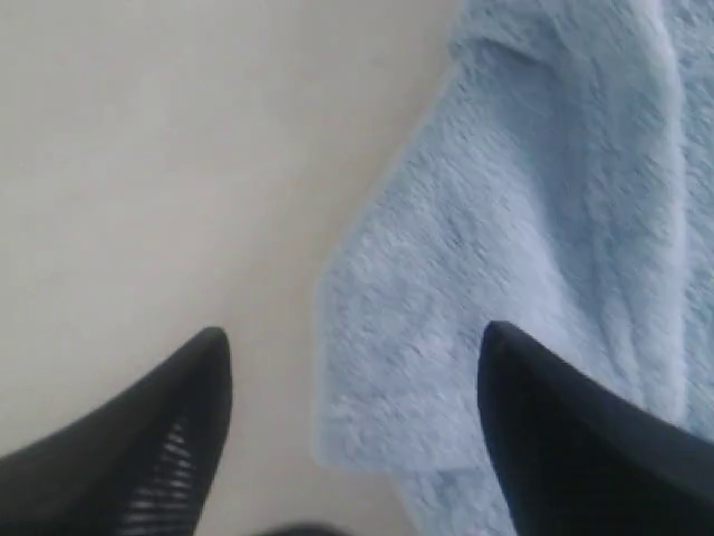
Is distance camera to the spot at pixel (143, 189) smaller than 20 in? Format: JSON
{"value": true}
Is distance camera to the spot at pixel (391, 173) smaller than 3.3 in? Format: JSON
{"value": false}
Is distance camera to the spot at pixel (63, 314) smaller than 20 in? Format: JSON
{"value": true}
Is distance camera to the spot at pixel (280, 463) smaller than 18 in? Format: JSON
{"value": true}
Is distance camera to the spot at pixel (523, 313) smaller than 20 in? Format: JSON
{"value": true}
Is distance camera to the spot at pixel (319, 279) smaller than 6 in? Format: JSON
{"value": false}
